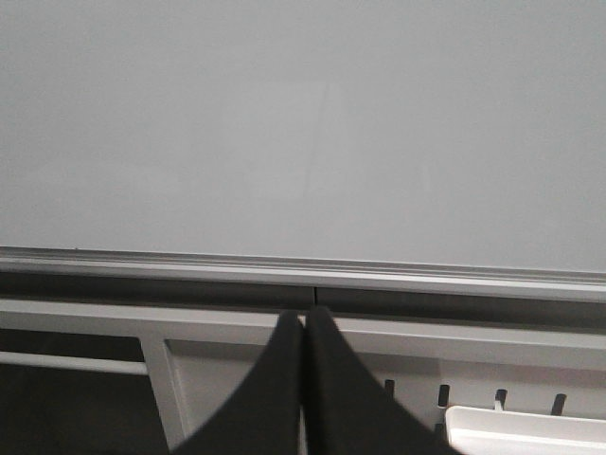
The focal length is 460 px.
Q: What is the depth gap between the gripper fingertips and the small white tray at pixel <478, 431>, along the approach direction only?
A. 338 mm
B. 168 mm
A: B. 168 mm
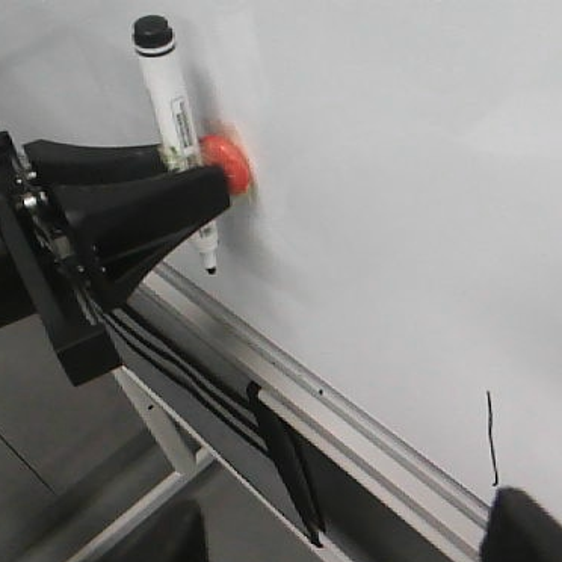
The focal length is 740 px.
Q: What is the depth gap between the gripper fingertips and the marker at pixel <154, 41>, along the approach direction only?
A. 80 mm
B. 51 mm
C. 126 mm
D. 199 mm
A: D. 199 mm
